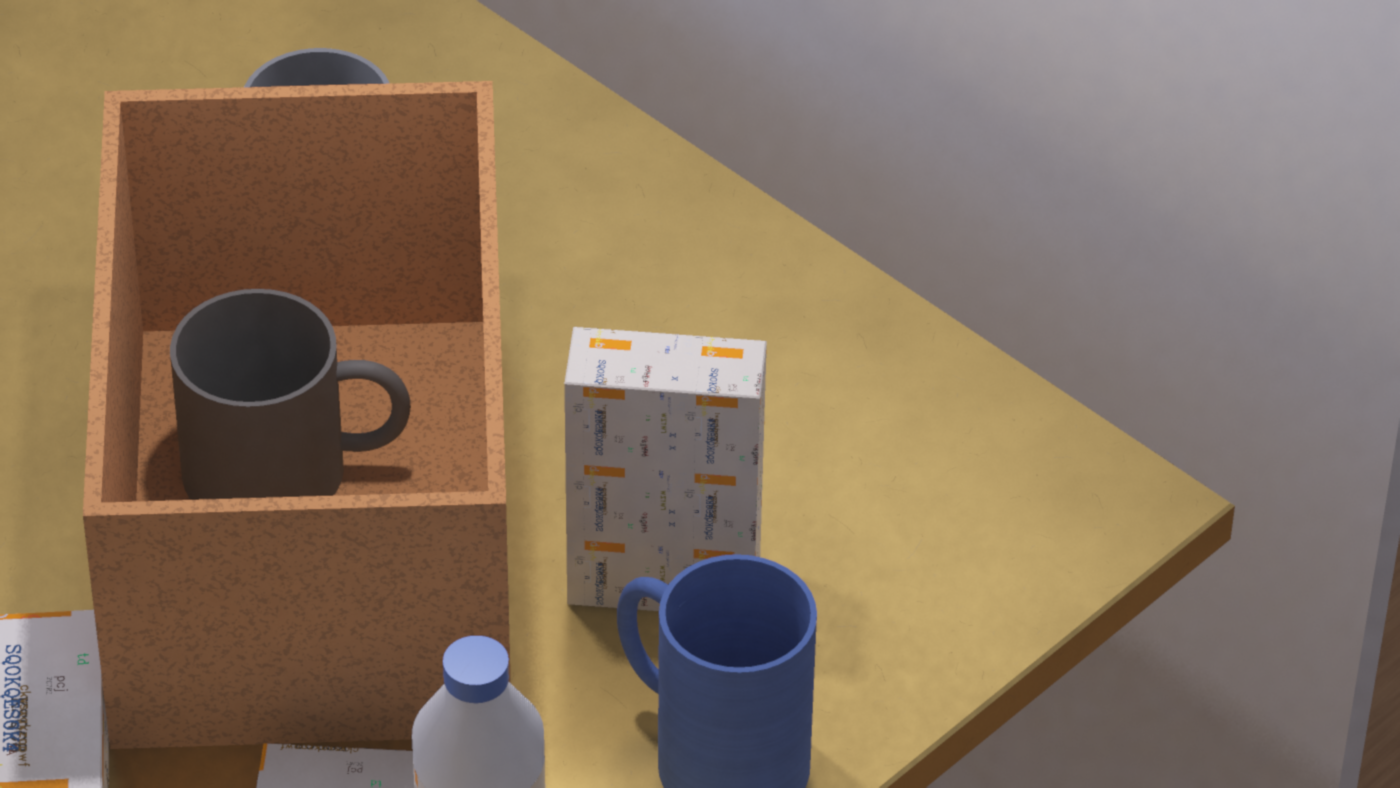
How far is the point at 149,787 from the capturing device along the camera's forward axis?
2.382m

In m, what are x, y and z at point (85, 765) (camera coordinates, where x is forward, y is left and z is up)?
(2.339, 0.298, -0.180)

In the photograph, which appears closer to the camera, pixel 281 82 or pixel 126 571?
pixel 126 571

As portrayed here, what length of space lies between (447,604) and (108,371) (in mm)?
202

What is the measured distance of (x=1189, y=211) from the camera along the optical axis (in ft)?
8.666

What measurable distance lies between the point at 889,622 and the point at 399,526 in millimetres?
299

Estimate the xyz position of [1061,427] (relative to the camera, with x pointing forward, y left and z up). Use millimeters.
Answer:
(2563, -192, -18)

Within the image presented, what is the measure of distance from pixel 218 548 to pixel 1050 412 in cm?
50.1

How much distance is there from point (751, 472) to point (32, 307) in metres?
0.459

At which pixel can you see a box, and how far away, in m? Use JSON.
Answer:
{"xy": [659, 457], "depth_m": 2.385}

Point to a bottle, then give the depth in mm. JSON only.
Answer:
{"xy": [478, 725], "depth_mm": 2224}

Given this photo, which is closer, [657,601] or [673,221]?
[657,601]

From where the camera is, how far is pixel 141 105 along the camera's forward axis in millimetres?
2485

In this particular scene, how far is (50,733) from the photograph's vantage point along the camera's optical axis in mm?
2353

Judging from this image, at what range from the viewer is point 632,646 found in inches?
94.08

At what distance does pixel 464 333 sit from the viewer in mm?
2603

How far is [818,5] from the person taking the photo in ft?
9.155

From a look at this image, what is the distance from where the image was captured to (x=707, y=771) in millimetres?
2345

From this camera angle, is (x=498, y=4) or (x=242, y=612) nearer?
(x=242, y=612)
